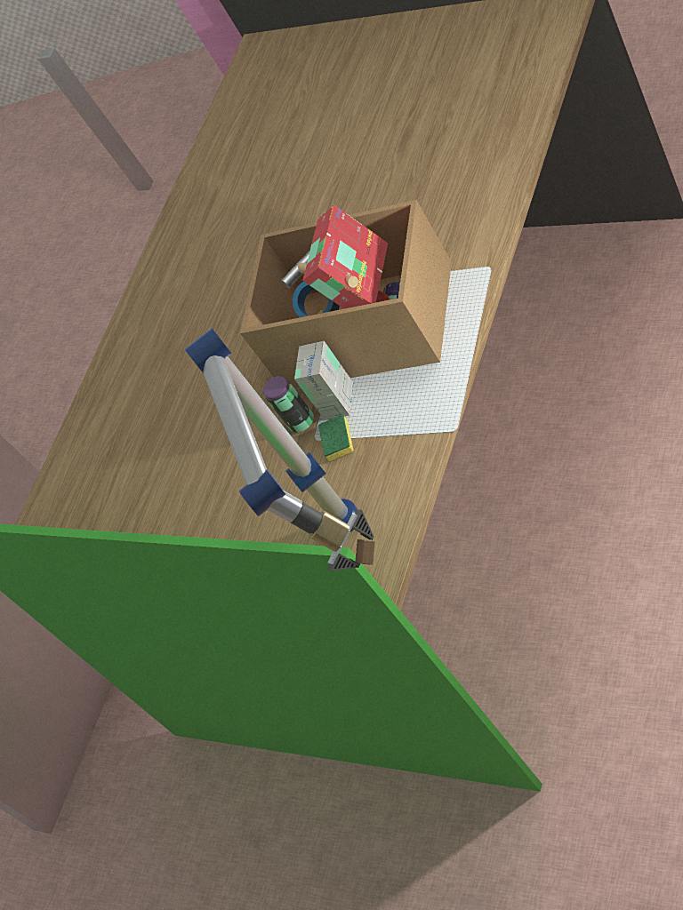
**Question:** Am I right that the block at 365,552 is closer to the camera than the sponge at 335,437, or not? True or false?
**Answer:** True

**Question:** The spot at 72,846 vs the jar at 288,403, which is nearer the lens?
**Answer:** The jar at 288,403 is nearer.

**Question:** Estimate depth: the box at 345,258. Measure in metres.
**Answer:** 3.29 m from the camera.

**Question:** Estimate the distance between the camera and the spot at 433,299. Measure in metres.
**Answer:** 3.39 m, roughly.

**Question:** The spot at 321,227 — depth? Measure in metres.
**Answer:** Roughly 3.33 m from the viewpoint.

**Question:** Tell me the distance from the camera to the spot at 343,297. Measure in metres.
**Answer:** 3.28 m from the camera.

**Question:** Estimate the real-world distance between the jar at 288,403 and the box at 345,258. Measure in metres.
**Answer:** Close to 0.35 m.

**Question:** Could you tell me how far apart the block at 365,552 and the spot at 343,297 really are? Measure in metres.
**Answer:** approx 0.77 m

